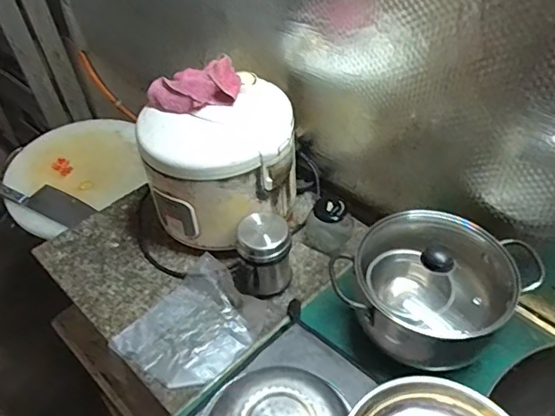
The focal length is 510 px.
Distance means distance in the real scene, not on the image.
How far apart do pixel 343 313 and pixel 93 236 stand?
505 mm

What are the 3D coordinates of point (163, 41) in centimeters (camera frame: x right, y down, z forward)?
(-29.9, -43.6, 134.3)

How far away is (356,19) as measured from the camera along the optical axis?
30.23 inches

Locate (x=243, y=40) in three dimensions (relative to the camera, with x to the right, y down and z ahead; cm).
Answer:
(-6.9, -34.2, 103.9)

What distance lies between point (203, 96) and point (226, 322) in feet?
1.19

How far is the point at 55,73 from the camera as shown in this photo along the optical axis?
172.0cm

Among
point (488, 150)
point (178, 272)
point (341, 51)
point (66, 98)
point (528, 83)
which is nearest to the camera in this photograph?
point (528, 83)

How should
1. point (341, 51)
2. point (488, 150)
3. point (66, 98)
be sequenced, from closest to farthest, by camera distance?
point (488, 150)
point (341, 51)
point (66, 98)

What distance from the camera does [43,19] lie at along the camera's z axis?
162.7cm

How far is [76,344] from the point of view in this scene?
3.456 ft

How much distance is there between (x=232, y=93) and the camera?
2.636 ft

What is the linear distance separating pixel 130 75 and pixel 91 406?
1.22 meters

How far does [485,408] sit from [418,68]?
1.530 feet

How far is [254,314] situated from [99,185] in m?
0.60

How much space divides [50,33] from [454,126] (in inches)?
54.54

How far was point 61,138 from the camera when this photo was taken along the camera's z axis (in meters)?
1.24

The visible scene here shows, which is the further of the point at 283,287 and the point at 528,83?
the point at 283,287

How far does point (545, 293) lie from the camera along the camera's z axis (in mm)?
815

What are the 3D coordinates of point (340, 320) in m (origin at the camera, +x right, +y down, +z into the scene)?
(0.098, 0.177, 0.810)

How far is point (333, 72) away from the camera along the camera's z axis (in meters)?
0.87

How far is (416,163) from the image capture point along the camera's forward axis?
2.842 feet

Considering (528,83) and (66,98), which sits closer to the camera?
(528,83)
